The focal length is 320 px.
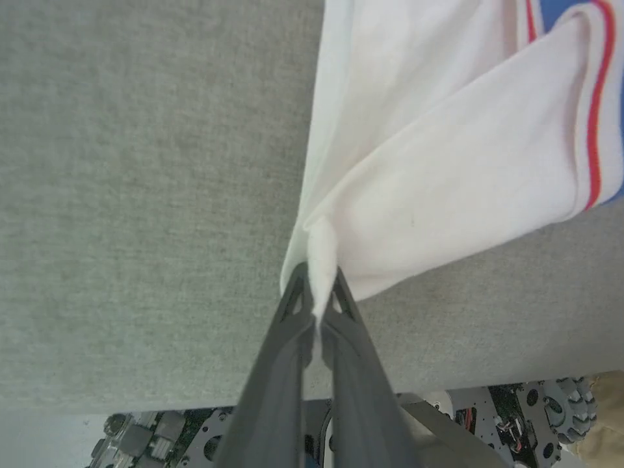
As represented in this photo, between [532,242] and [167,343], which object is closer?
[167,343]

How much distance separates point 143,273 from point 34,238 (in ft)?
0.090

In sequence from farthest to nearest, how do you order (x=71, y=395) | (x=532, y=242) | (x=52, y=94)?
(x=532, y=242) → (x=71, y=395) → (x=52, y=94)

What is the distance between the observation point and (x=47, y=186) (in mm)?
82

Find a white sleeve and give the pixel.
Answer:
(434, 181)

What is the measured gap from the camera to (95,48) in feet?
0.258

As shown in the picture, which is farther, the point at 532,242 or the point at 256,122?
the point at 532,242

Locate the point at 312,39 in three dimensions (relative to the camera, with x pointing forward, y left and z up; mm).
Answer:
(92, 0, 57)

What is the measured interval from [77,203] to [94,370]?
51mm

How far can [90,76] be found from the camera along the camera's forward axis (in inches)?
3.13

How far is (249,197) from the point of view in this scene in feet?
0.318

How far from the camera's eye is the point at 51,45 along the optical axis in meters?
0.076

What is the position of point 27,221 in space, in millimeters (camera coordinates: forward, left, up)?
(83, 72, 3)

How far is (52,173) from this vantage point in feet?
0.267

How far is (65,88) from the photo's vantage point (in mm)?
79

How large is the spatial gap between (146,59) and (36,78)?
1.01 inches

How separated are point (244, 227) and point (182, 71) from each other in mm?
46

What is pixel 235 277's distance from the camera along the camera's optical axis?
0.104m
